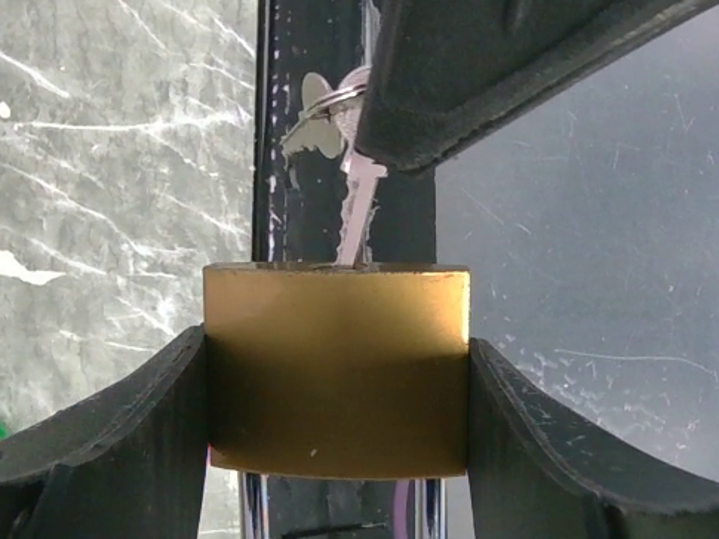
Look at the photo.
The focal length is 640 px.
depth to the spot at pixel 489,248: 45.9 cm
the spot at pixel 587,135 camera depth: 51.1 cm
the spot at pixel 208,79 camera distance: 38.4 cm
camera proximity the spot at pixel 295,292 vs the spot at pixel 45,0: the spot at pixel 295,292
distance between the spot at pixel 549,221 and the spot at pixel 340,292: 38.8 cm
estimated depth of the spot at pixel 549,221: 48.6 cm
the spot at pixel 340,292 distance to camera: 13.0 cm
